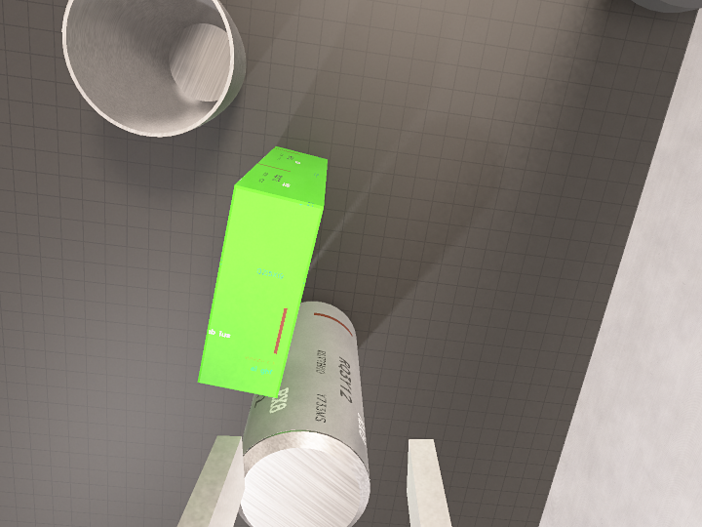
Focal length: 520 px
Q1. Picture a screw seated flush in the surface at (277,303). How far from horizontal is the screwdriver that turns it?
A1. 90 degrees.

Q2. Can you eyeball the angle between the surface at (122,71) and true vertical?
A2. 7 degrees.

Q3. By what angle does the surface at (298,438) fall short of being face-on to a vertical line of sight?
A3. 45 degrees.

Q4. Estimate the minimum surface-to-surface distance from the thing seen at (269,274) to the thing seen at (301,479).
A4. 1.2 cm.

